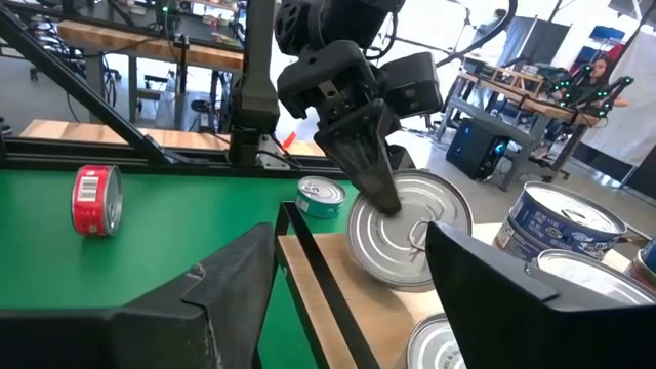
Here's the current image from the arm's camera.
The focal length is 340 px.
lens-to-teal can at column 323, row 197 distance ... 56.1 cm.
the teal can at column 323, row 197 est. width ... 8.0 cm.
